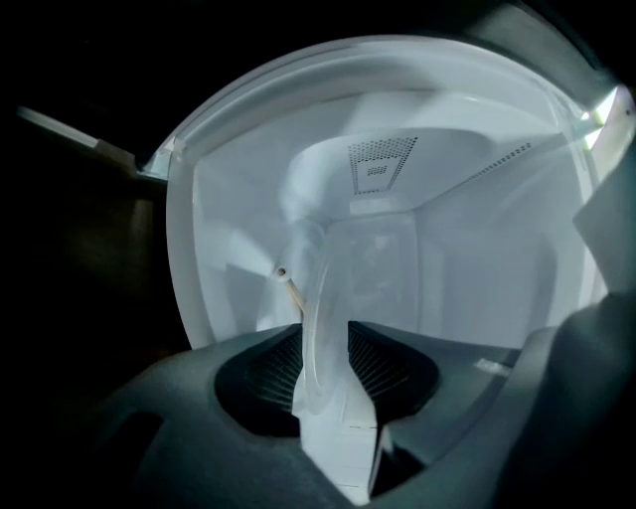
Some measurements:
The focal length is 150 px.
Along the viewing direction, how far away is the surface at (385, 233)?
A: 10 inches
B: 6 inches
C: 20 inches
A
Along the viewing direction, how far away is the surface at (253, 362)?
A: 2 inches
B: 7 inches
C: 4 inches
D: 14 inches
A
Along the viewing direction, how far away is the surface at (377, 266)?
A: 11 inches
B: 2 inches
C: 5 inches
A
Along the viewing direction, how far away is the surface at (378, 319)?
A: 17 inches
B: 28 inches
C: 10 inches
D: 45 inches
C
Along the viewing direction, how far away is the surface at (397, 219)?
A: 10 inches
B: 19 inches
A
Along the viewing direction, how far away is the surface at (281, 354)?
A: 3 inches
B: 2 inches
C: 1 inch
A
